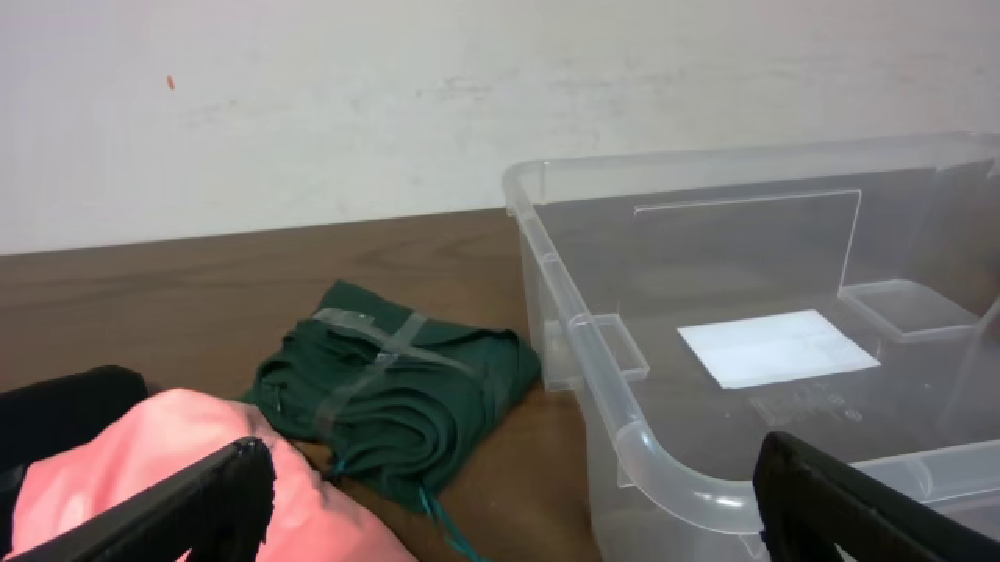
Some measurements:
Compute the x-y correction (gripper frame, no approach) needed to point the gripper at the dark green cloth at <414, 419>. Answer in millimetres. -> Left by 45 millimetres; down by 105 millimetres
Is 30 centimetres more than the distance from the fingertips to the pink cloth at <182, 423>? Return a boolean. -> True
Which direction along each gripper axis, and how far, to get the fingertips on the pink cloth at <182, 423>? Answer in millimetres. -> Left by 158 millimetres; down by 99 millimetres; forward by 120 millimetres
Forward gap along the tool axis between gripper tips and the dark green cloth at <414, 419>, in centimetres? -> Approx. 13.1 centimetres
